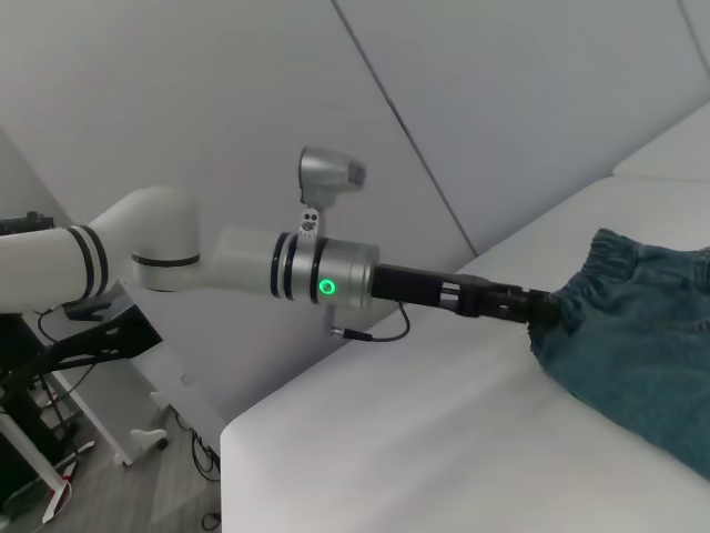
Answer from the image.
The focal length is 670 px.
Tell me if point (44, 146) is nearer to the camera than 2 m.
Yes
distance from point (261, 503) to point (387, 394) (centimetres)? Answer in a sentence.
Point (261, 503) and point (387, 394) sit about 15.6 cm from each other.
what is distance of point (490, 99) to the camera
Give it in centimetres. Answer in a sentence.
Relative to the camera, point (490, 99) sits at a depth of 83.4 cm.
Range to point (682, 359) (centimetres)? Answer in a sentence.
The z-distance from the camera to point (682, 359) is 46.4 cm.
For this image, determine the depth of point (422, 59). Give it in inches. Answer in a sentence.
Point (422, 59) appears at a camera distance of 31.6 in.
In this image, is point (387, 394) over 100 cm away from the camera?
No
